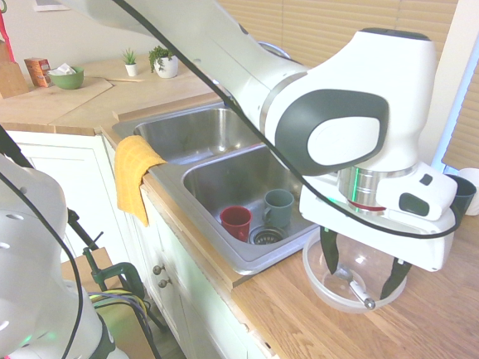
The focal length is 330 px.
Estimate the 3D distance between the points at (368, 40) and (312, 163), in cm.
12.1
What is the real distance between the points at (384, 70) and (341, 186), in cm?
13.7
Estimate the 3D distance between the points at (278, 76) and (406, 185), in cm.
17.6
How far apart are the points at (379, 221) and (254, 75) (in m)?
0.230
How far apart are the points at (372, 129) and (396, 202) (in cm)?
9.8
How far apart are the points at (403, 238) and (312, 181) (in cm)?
13.3
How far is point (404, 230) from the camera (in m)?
0.381
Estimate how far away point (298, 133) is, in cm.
28.6
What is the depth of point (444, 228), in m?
0.347
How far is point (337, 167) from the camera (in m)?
0.307
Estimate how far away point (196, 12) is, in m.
0.309
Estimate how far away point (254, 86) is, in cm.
36.3
